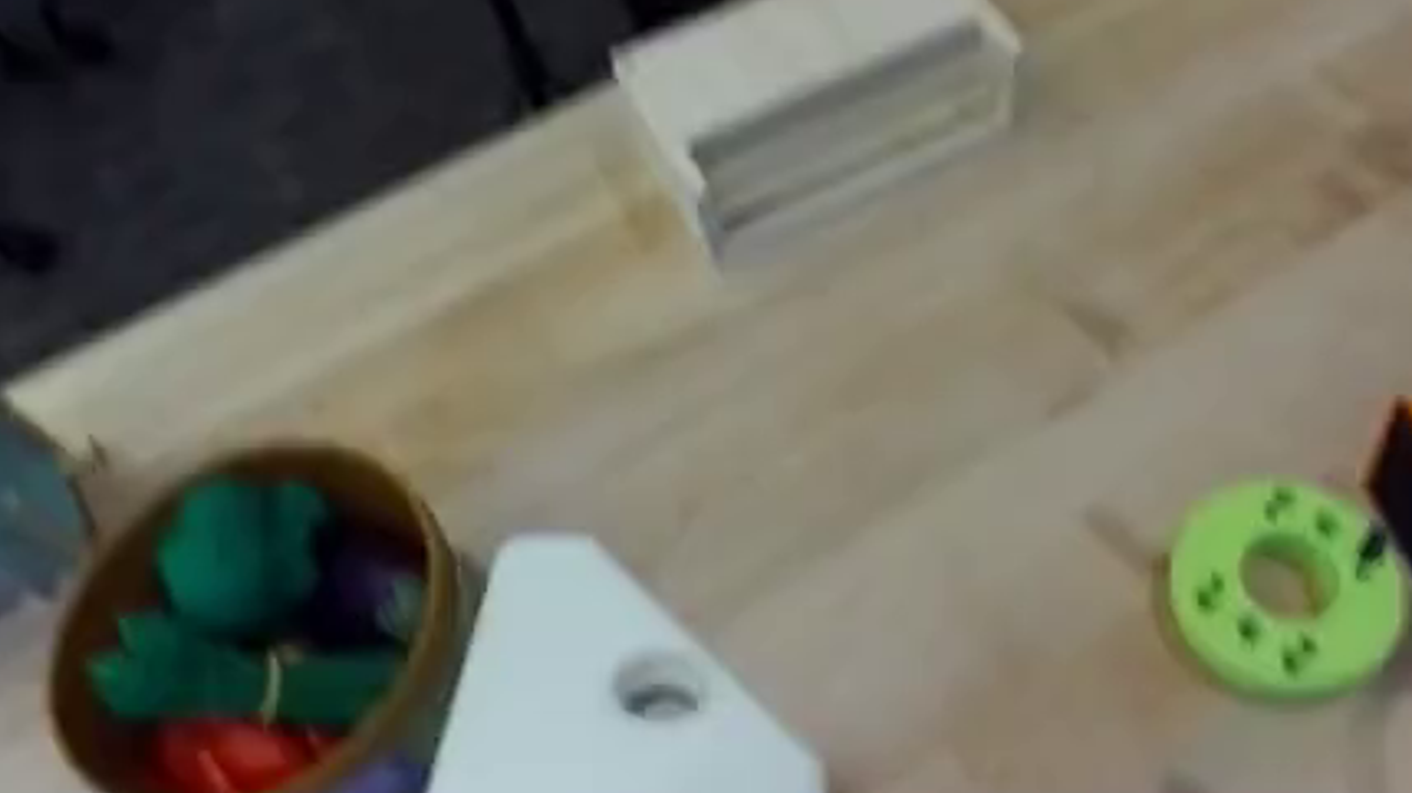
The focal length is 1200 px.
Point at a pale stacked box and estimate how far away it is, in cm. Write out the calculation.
Location: (827, 83)
Edges: (660, 167), (985, 1)
Size in the image = √((985 − 660)² + (167 − 1)²) = 365 px
Physical size ≈ 18.8 cm
Depth = focal length × physical size ÷ size in the image = 1200 × 18.8 ÷ 365 = 61.8 cm
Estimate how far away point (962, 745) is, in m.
0.47
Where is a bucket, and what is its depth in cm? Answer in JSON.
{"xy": [255, 653], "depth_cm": 43.6}
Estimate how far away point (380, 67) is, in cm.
204.6
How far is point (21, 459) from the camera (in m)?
0.53
